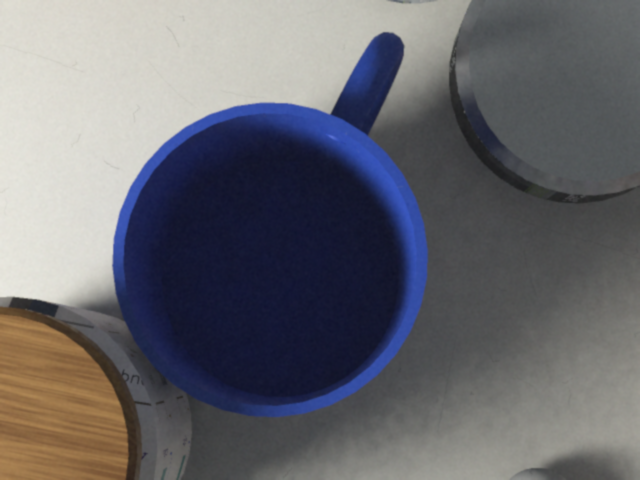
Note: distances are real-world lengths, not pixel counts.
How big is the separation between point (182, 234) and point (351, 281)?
59mm

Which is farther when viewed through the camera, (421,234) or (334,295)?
(334,295)

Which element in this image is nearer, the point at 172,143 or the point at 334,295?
the point at 172,143

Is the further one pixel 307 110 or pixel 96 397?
pixel 307 110

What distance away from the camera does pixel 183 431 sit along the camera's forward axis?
1.643 feet

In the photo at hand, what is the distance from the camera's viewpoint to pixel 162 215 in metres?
0.50

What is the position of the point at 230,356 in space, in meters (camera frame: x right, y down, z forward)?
(-0.030, 0.039, 0.535)

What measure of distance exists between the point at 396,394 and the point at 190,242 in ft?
0.28

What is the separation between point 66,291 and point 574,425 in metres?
0.18

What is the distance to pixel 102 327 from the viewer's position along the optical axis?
0.43 meters

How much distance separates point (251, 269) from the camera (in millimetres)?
537

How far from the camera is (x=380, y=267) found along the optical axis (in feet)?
1.76

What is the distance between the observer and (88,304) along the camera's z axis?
0.54 m

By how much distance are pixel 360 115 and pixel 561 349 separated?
0.437 ft

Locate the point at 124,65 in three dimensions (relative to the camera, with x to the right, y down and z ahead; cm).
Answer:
(-6.7, -6.0, 54.7)

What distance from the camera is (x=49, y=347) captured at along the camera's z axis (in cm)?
40.3

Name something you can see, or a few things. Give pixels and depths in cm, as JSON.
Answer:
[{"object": "mug", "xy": [274, 251], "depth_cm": 53.8}]

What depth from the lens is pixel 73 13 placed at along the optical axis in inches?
21.58
